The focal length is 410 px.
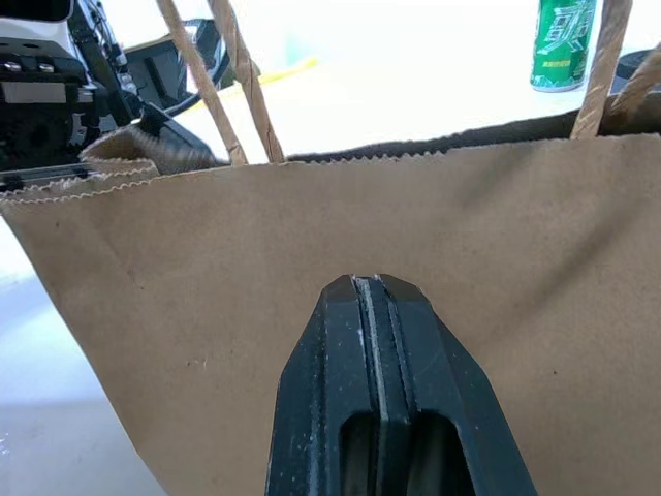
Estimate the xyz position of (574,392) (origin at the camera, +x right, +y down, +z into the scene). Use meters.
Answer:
(0.059, 0.034, 0.098)

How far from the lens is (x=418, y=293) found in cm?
8.4

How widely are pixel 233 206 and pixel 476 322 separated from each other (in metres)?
0.067

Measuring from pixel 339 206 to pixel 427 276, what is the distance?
2.7cm

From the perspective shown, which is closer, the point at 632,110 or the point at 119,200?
the point at 632,110

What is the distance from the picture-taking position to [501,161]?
85 millimetres

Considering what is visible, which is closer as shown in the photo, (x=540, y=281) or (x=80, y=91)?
(x=540, y=281)

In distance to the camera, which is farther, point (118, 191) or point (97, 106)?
point (97, 106)

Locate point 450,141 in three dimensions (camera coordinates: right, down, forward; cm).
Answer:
(2.6, -2.3, 8.7)

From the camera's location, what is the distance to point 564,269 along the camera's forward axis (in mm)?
90

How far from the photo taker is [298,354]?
7.0cm

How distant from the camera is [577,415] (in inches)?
3.89

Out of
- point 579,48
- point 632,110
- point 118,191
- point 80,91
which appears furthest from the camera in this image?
point 579,48

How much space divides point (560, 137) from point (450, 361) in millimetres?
51

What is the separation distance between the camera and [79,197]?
0.370 ft

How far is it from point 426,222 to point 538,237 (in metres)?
0.024

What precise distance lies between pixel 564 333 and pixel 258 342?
0.261ft

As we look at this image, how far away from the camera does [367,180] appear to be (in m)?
0.095

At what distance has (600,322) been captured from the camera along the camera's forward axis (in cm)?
9.2

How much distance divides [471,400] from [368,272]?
4.7 centimetres

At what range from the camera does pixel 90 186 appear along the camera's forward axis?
12.3 centimetres

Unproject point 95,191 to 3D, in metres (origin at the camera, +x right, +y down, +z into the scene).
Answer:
(-0.065, -0.017, 0.113)

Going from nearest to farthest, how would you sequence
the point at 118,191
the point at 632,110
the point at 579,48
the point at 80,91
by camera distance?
1. the point at 632,110
2. the point at 118,191
3. the point at 80,91
4. the point at 579,48
